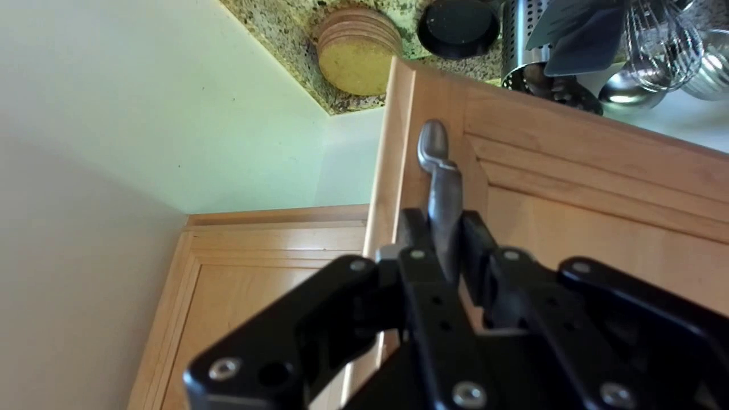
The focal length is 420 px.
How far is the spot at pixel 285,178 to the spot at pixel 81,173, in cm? About 40.8 centimetres.
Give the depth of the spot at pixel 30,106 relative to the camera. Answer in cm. About 49.6 centimetres.
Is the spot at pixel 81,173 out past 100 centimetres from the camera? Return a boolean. False
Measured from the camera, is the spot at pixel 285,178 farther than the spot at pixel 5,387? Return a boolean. True
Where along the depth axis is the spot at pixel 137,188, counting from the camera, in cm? About 61.0 centimetres.
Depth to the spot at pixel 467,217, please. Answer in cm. About 16.2 centimetres.
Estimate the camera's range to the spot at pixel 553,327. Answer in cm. About 8.9 centimetres.
